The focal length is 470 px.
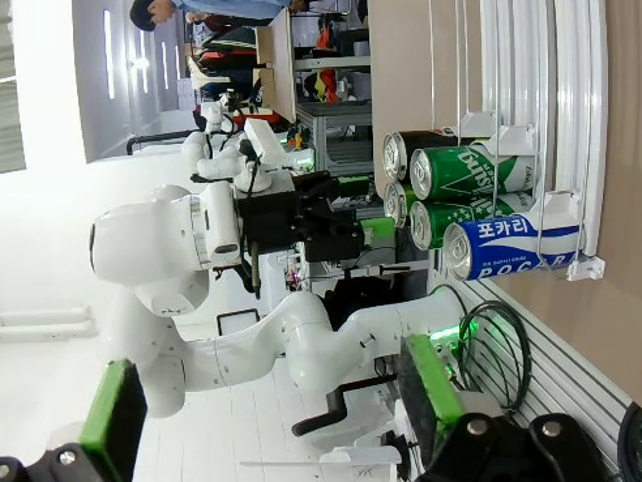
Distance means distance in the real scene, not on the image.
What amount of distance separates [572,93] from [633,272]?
0.591 ft

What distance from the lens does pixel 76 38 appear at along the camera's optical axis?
135.68 inches

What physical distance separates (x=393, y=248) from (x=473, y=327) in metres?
2.791

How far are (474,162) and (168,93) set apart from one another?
6.228 m

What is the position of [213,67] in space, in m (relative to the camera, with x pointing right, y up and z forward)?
(-0.915, 1.482, 3.773)

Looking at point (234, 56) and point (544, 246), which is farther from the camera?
point (234, 56)

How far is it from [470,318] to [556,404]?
0.916 ft

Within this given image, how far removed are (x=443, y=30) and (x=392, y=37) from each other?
0.737 feet

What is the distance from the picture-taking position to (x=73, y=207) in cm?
389.5

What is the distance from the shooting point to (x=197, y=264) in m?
0.504

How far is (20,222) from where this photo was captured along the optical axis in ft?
12.367

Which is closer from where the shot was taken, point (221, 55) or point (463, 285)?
point (463, 285)

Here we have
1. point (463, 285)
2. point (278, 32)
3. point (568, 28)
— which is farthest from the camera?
point (278, 32)

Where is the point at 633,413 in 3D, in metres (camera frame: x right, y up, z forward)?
(0.414, -0.230, 0.499)

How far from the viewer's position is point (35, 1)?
10.339 feet

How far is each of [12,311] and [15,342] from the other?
0.318 meters

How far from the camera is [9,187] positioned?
3643 millimetres

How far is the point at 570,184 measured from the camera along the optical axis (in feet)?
1.393

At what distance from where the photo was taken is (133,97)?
506.5 centimetres

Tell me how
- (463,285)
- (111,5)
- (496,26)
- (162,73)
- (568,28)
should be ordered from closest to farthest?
(568,28)
(496,26)
(463,285)
(111,5)
(162,73)

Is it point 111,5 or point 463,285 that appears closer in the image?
point 463,285

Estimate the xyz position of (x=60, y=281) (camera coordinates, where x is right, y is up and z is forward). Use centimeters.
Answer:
(-249.7, -40.7, 405.4)

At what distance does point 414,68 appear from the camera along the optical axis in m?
0.775
